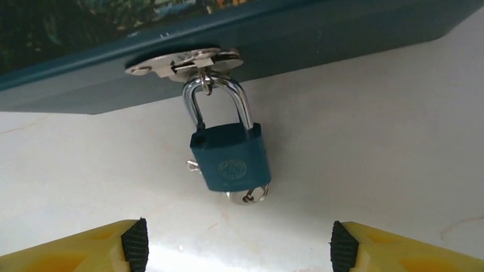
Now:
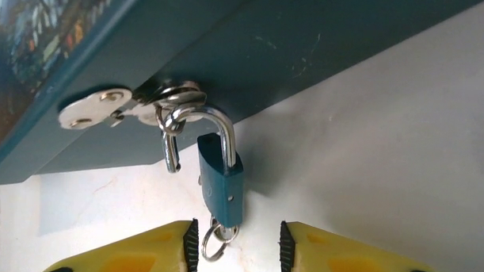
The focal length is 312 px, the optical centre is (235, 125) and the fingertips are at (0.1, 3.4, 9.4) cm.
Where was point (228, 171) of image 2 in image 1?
[248, 135]
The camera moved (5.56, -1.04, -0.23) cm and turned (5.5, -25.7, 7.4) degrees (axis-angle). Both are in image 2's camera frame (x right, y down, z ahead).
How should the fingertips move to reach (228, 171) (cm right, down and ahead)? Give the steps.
Same point in image 1: (248, 135)
Lens distortion: small
Without the rotation = (248, 135) rotated by (-5.5, 25.7, -7.4) degrees = (406, 157)
Parallax in x = 406 − 228 = 178 px
Pixels from centre = 406 − 235 = 171 px
Depth = (focal length × move right − pixels from centre × move ahead) / parallax = (312 × 5.56 − 171 × (-0.23)) / 178 = (1734.72 − (-39.33)) / 178 = 1774.05 / 178 = 10.0 cm
Right of the camera = (x − centre x) × depth / focal length = (228 − 235) × 10.0 / 312 = -0.2 cm
Down from the camera = (y − centre y) × depth / focal length = (171 − 125) × 10.0 / 312 = 1.5 cm
Offset = (right, down, depth) − fingertips = (-0.2, 1.5, 10.0) − (0.1, 3.4, 9.4) = (-0.3, -1.9, 0.6) cm
Would closing now pinch that exact spot? maybe
